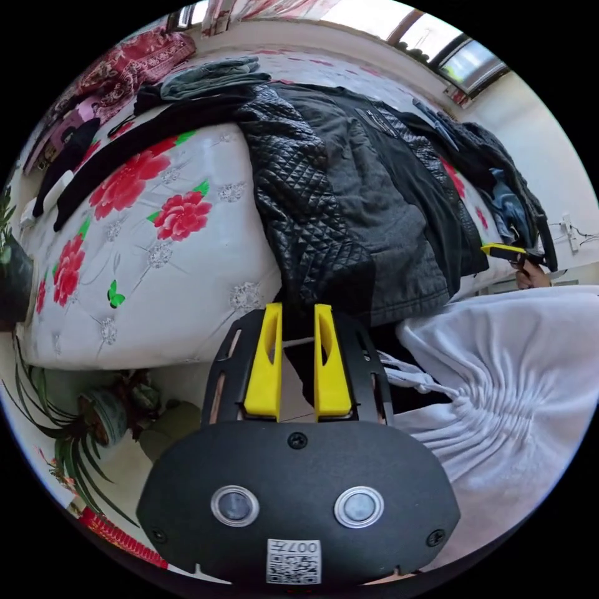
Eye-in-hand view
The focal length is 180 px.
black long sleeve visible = YES
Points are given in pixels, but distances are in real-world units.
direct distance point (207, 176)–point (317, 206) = 6.7 inches
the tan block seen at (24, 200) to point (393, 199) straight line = not visible
